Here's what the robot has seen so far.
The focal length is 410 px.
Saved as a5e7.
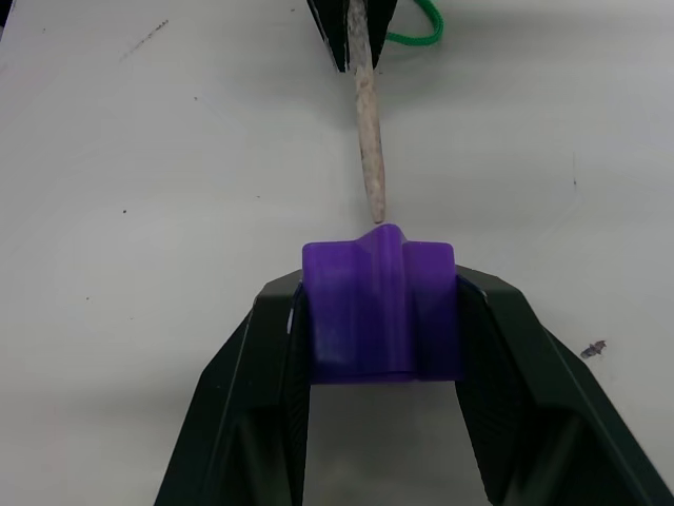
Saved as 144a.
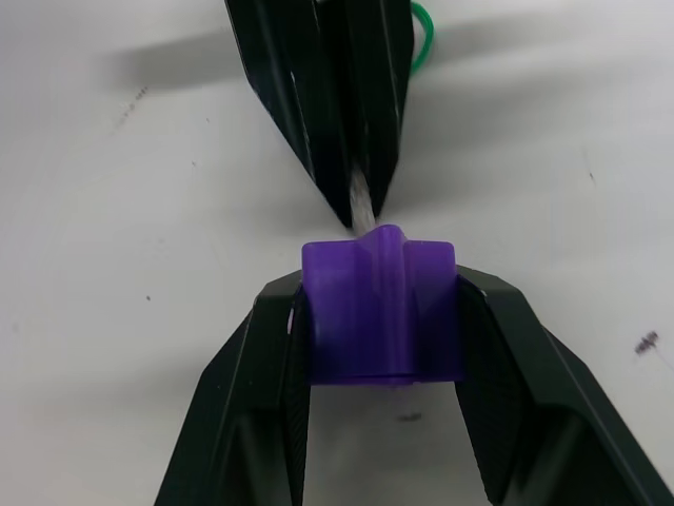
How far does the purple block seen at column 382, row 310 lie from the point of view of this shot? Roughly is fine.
~3 inches
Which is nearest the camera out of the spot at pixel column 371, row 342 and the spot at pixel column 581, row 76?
the spot at pixel column 371, row 342
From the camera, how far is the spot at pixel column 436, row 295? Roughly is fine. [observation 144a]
~3 inches
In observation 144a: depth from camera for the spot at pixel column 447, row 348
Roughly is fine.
~3 inches
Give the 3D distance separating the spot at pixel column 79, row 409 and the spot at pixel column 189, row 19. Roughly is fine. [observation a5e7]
~5 inches
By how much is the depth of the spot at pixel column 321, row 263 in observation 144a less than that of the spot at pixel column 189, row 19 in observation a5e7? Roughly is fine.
2 inches
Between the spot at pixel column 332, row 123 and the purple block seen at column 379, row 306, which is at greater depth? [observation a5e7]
the spot at pixel column 332, row 123
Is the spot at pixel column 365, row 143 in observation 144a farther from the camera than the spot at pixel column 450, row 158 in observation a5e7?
nope
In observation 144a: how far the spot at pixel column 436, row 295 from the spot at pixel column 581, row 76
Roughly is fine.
~4 inches
